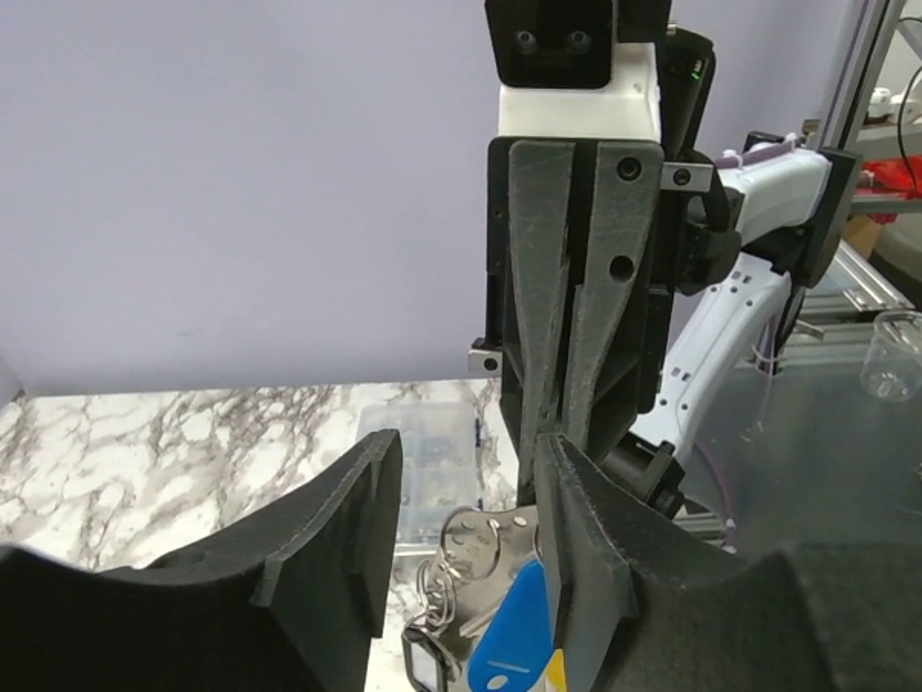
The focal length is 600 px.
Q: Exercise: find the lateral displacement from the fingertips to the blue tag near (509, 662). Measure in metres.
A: Right: 0.011 metres
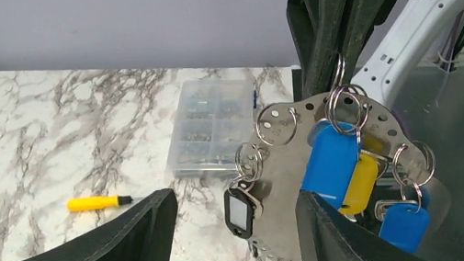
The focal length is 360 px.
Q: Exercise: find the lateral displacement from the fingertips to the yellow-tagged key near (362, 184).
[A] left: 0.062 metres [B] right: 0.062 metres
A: B
